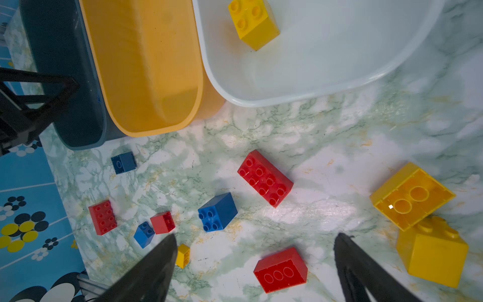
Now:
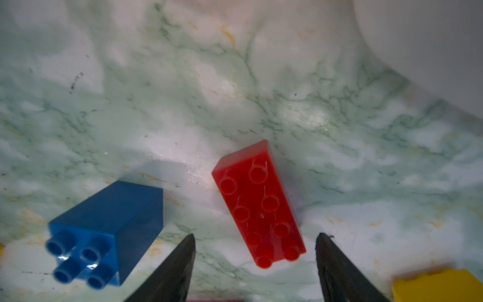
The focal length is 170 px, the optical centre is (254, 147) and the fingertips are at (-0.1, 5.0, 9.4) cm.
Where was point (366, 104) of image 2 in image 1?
[283, 111]
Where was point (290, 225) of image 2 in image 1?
[272, 179]
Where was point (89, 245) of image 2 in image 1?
[209, 210]
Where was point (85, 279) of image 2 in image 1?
[212, 226]
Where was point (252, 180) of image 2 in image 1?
[248, 166]
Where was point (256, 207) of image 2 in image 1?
[256, 177]
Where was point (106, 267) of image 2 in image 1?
[216, 221]
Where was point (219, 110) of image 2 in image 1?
[234, 147]
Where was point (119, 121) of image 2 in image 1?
[207, 171]
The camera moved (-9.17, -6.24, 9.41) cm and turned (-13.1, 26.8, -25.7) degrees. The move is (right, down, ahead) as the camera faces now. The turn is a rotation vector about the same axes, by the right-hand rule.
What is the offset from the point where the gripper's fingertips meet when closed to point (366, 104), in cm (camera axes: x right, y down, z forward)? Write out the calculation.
In image 1: (283, 111)
Lens distortion: small
Corrected for the turn = (283, 111) rotated by (13.1, -26.8, 25.7) degrees = (227, 67)
Shift in x = 227 - 366 = -139 px
Pixels from centre = 227 - 254 = -27 px
Depth = (focal length · move right - pixels from centre · move ahead) / shift = (170 · (-9.17) - (-27) · 9.41) / (-139) = (-1558.9 - (-254.07)) / (-139) = -1304.83 / (-139) = 9.4 cm
Right of the camera ≈ 6.2 cm
Down from the camera ≈ -2.2 cm
From the fingertips = (right, down, depth) - fingertips = (6.2, -2.2, 9.4) - (-0.1, 5.0, 9.4) = (6.3, -7.2, 0.0) cm
Between the fingers? no
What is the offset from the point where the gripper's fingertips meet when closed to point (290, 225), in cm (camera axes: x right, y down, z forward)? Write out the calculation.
In image 1: (272, 179)
Lens distortion: small
Corrected for the turn = (272, 179) rotated by (13.1, -26.8, 25.7) degrees = (184, 127)
Shift in x = 184 - 290 = -106 px
Pixels from centre = 184 - 254 = -70 px
Depth = (focal length · move right - pixels from centre · move ahead) / shift = (170 · (-9.17) - (-70) · 9.41) / (-106) = (-1558.9 - (-658.7)) / (-106) = -900.2 / (-106) = 8.5 cm
Right of the camera ≈ 1.8 cm
Down from the camera ≈ 3.7 cm
From the fingertips = (right, down, depth) - fingertips = (1.8, 3.7, 8.5) - (-0.1, 5.0, 9.4) = (1.9, -1.3, -0.9) cm
Between the fingers? maybe
